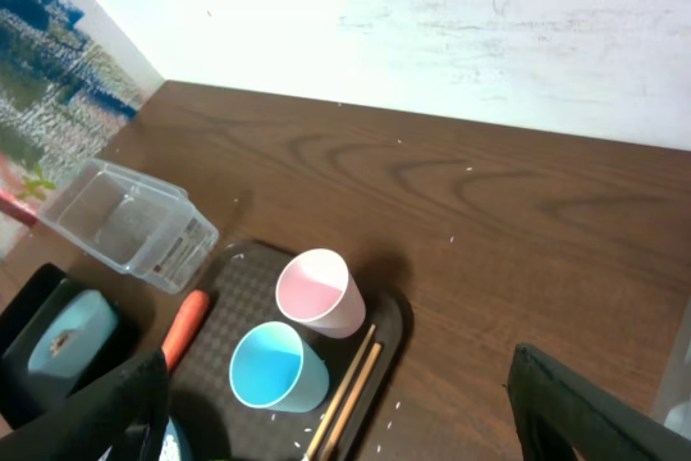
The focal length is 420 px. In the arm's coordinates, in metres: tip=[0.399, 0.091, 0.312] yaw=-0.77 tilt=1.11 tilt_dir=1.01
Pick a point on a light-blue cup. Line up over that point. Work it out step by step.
Light-blue cup: at (279, 377)
Spot straight below the gripper: below the image
Error right in the image ≈ -0.189 m
Error up in the image ≈ 0.101 m
Image right, in the arm's axes = (cos(yaw), sin(yaw)) = (cos(-0.77), sin(-0.77)) = (0.718, -0.696)
Image up, in the arm's axes = (-sin(yaw), cos(yaw)) = (0.696, 0.718)
Move = error right × image right + error up × image up = -0.189 × (0.718, -0.696) + 0.101 × (0.696, 0.718) = (-0.065, 0.204) m
New position = tip + move = (0.399, 0.091) + (-0.065, 0.204) = (0.334, 0.295) m
Distance to move = √((-0.065)² + 0.204²) = 0.214 m
Lined up before the move (within 0.02 m)? 0.214 ≥ 0.02, so no
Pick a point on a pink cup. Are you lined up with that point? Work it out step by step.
Pink cup: at (323, 282)
Spot straight below the gripper: below the image
Error right in the image ≈ -0.131 m
Error up in the image ≈ 0.185 m
Image right, in the arm's axes = (cos(yaw), sin(yaw)) = (cos(-0.77), sin(-0.77)) = (0.718, -0.696)
Image up, in the arm's axes = (-sin(yaw), cos(yaw)) = (0.696, 0.718)
Move = error right × image right + error up × image up = -0.131 × (0.718, -0.696) + 0.185 × (0.696, 0.718) = (0.035, 0.224) m
New position = tip + move = (0.399, 0.091) + (0.035, 0.224) = (0.434, 0.315) m
Distance to move = √(0.035² + 0.224²) = 0.227 m
Lined up (within 0.02 m)? 0.227 ≥ 0.02, so no
